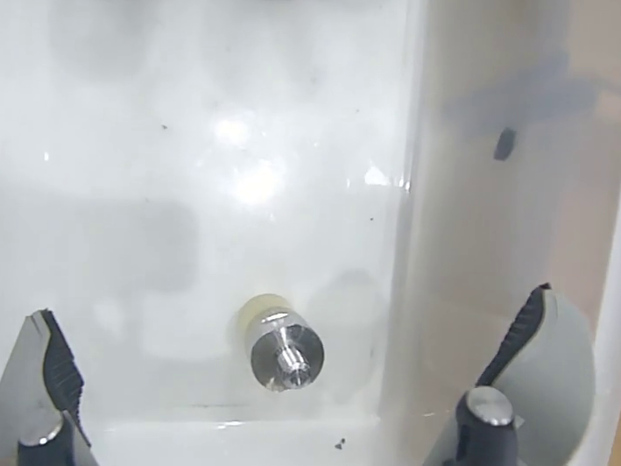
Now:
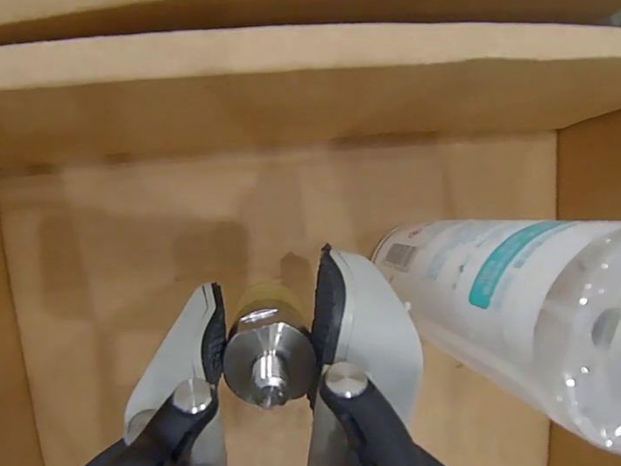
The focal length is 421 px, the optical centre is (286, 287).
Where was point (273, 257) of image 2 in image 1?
hidden
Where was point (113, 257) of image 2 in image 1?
hidden
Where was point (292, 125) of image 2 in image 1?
out of view
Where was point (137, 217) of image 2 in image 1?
hidden
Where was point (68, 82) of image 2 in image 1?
out of view
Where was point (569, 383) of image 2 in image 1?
out of view
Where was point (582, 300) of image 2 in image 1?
out of view
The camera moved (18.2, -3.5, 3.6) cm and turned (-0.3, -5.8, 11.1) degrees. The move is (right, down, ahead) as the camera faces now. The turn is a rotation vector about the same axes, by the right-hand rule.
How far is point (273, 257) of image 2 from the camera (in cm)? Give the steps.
Same point in image 1: hidden, so can't triangulate
Depth ≈ 15.1 cm
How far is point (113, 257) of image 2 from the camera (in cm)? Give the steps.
Same point in image 1: hidden, so can't triangulate
Depth ≈ 14.5 cm
